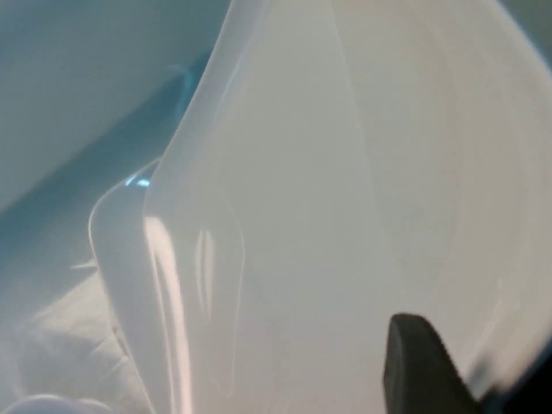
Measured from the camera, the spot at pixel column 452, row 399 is seven centimetres away.
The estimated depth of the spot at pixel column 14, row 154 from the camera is thirty-nine centimetres.
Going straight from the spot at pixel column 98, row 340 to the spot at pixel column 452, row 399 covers twenty-eight centimetres.
